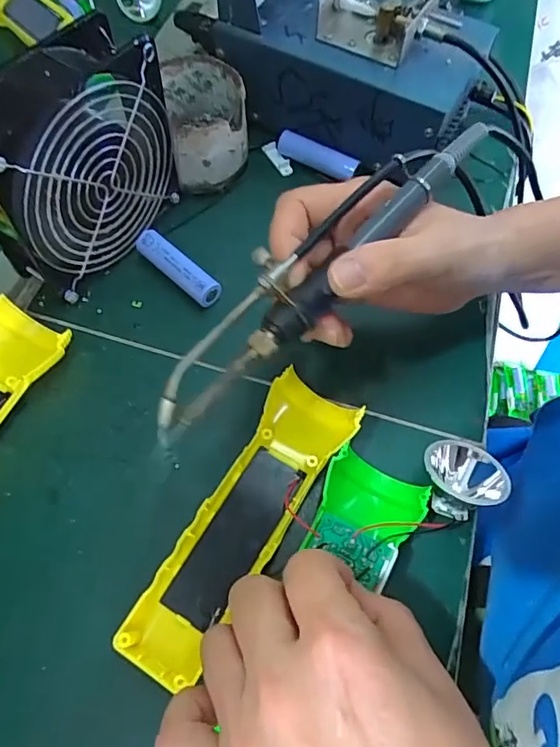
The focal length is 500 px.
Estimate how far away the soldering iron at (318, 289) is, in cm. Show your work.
Edge pixels: (475, 123), (166, 448)
Physical size across the view ≈ 20.4 cm
Apparent size = √((475 - 166)² + (448 - 123)²) = 448 px
Depth = focal length × physical size / apparent size = 500 × 20.4 / 448 = 22.8 cm
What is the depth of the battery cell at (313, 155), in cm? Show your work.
Edge pixels: (278, 139), (355, 173)
Physical size across the view ≈ 6.4 cm
Apparent size = √((355 - 278)² + (173 - 139)²) = 84 px
Depth = focal length × physical size / apparent size = 500 × 6.4 / 84 = 38.1 cm
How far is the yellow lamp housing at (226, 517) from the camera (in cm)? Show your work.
Edge pixels: (321, 396), (148, 675)
Physical size across the view ≈ 17.1 cm
Apparent size = √((321 - 148)² + (675 - 396)²) = 328 px
Depth = focal length × physical size / apparent size = 500 × 17.1 / 328 = 26.1 cm
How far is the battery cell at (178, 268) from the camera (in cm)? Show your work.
Edge pixels: (139, 235), (217, 300)
Physical size across the view ≈ 6.7 cm
Apparent size = √((217 - 139)² + (300 - 235)²) = 102 px
Depth = focal length × physical size / apparent size = 500 × 6.7 / 102 = 32.8 cm
